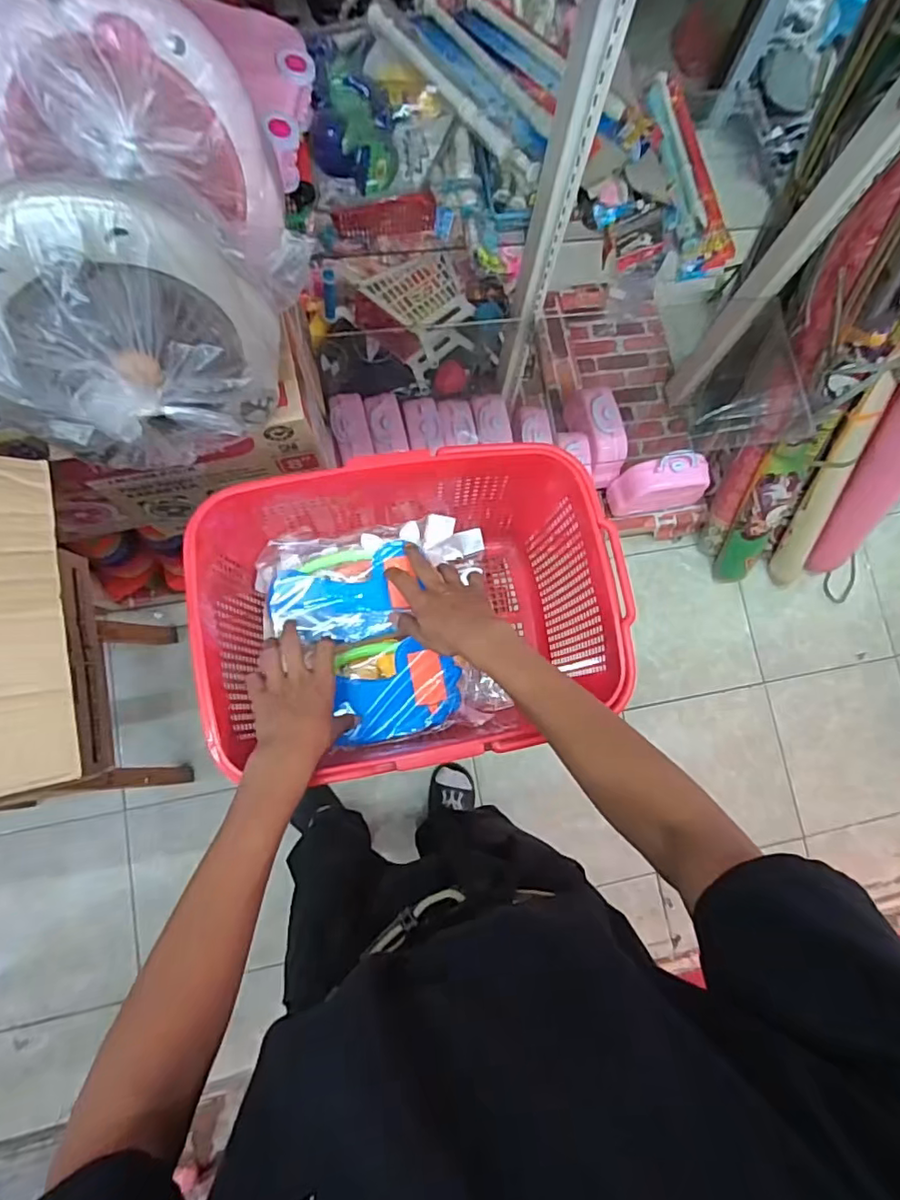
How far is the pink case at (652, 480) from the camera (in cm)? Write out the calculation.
Edge pixels: (606, 495), (710, 474)
Actual span: about 24.7 cm
Span in pixels = sqrt((710 - 606)^2 + (495 - 474)^2) = 106 px
Focal length: about 560 px
Depth = focal length * actual span / span in pixels = 560 * 24.7 / 106 = 130.5 cm
